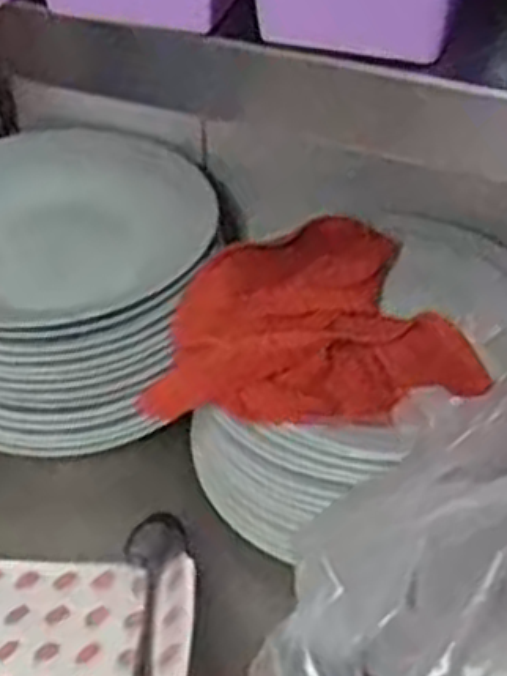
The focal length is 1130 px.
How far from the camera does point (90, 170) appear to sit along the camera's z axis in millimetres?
871

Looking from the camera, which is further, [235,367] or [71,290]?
[71,290]

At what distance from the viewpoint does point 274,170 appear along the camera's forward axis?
0.808 meters

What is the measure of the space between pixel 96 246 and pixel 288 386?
0.987 feet

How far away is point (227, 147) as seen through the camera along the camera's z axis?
81.8cm

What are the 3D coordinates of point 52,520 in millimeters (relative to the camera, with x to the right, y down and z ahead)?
(-155, 141, 876)

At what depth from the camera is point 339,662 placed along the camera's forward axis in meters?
0.443

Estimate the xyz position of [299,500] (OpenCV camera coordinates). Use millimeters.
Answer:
(28, 97, 678)

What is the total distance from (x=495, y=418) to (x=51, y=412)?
40.6 centimetres

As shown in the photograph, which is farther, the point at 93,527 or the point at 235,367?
the point at 93,527

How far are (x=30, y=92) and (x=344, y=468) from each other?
0.396 m

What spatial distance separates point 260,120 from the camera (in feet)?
2.599

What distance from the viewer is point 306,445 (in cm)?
64.5

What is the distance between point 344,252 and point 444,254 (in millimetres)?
97

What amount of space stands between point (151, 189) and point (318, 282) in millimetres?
231

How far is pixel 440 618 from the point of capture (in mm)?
507

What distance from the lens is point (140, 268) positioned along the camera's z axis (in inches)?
35.19

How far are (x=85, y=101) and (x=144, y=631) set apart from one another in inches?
15.34

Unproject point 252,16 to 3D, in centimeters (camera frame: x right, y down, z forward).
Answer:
(0.0, -13.0, 45.4)

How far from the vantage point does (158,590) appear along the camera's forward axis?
28.68 inches
